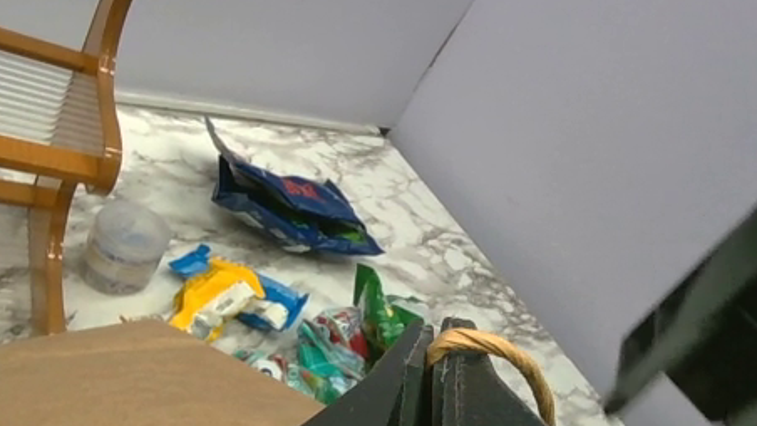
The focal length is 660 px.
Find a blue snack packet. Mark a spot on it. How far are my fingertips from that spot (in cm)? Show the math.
Where the fingertips would meet: pixel (438, 333), depth ≈ 14.9 cm
Blue snack packet: pixel (298, 210), depth ≈ 69.4 cm
Ahead = object depth - fingertip depth = 69.4 - 14.9 = 54.5 cm
Right of the fingertips ≈ -17.4 cm
Down from the fingertips ≈ -6.2 cm
Distance = sqrt(ahead^2 + right^2 + down^2) = sqrt(54.5^2 + (-17.4)^2 + (-6.2)^2) = 57.5 cm
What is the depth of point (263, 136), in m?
0.87
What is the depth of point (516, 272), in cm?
99.0
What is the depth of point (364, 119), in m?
1.08
